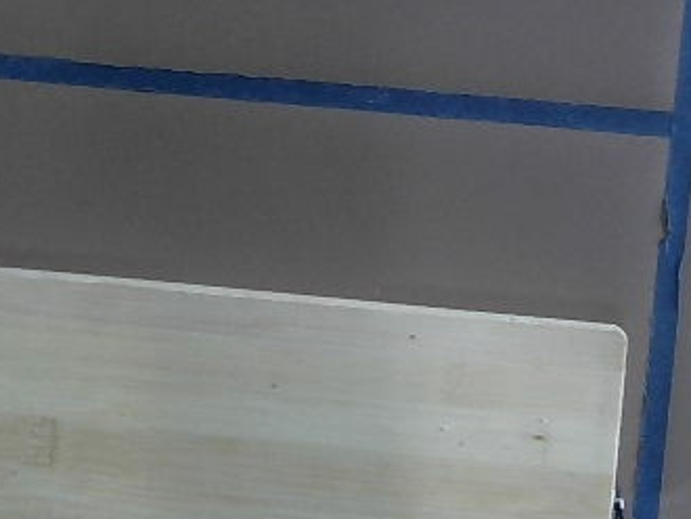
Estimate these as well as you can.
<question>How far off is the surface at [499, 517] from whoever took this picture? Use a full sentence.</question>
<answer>The depth at the surface at [499, 517] is 37.3 centimeters.</answer>
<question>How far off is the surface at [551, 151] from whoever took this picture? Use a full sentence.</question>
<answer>The depth at the surface at [551, 151] is 37.4 centimeters.</answer>
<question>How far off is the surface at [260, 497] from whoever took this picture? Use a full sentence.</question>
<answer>The depth at the surface at [260, 497] is 38.4 centimeters.</answer>
